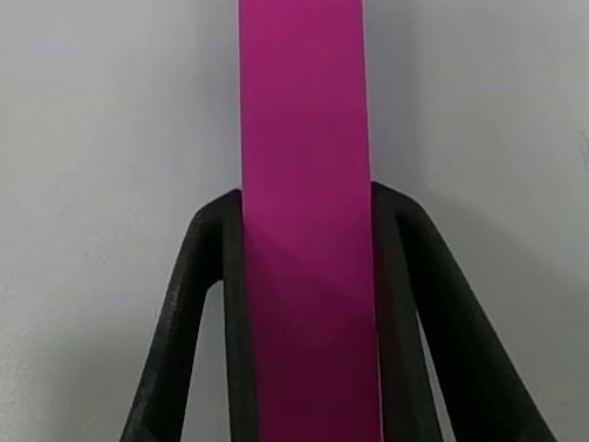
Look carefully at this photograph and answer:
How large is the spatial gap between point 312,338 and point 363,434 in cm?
1.6

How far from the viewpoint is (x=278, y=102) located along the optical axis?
0.117m

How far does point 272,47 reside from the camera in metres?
0.119

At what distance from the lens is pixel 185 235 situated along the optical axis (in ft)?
0.405

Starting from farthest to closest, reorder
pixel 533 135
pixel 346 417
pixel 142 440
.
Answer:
1. pixel 533 135
2. pixel 346 417
3. pixel 142 440

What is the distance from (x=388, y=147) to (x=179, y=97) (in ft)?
0.118

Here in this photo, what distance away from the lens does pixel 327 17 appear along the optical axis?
12.0 centimetres

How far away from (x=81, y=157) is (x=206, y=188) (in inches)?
0.86

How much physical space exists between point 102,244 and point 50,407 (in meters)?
0.027

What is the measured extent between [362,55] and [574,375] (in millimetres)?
61

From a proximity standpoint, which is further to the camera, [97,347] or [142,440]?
[97,347]

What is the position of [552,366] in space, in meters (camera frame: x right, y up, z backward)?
(0.041, -0.023, -0.124)

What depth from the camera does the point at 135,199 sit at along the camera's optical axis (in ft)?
0.411

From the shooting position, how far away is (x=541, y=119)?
5.17 inches

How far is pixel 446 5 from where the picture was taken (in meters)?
0.134

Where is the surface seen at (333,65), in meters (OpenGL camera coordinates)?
(0.006, 0.024, -0.118)

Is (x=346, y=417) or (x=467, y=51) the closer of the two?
(x=346, y=417)

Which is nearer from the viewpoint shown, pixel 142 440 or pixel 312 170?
pixel 142 440

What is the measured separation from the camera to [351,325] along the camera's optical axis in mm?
112

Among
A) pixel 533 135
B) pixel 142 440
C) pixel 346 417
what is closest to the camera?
pixel 142 440

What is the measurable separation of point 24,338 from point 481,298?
0.244 ft

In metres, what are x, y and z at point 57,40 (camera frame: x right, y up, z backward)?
(-0.041, 0.031, -0.130)

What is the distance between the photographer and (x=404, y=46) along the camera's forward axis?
0.133 metres
